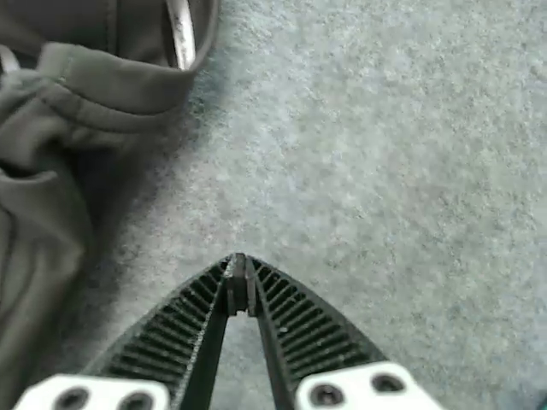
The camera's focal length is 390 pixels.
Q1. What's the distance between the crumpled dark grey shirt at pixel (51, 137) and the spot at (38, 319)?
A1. 5.9 cm

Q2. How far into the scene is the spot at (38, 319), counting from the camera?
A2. 12.7 cm

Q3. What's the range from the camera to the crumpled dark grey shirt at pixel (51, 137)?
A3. 12.7 cm

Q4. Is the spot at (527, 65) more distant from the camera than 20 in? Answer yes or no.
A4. No

